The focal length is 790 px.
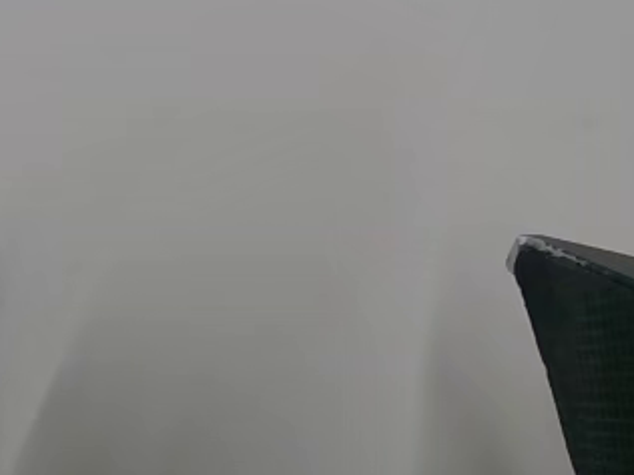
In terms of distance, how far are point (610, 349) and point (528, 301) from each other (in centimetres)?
2.0

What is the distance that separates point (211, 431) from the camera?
0.369 ft

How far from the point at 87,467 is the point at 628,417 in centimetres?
6.8

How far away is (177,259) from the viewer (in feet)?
0.414

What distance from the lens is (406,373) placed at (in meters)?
0.122

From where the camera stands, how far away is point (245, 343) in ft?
0.396

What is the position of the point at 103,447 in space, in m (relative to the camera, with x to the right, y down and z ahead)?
(-0.030, 0.030, 0.108)

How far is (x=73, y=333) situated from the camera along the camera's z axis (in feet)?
0.381

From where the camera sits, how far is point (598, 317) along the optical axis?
89mm

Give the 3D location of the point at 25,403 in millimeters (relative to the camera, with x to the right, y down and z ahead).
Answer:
(-42, 24, 109)

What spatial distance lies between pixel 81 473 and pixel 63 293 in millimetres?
28

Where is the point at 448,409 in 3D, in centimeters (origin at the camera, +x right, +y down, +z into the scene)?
(1.8, 2.5, 11.9)

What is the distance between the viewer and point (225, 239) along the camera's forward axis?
0.426 feet

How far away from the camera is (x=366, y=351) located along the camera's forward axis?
0.403 ft

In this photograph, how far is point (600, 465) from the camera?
0.089 meters
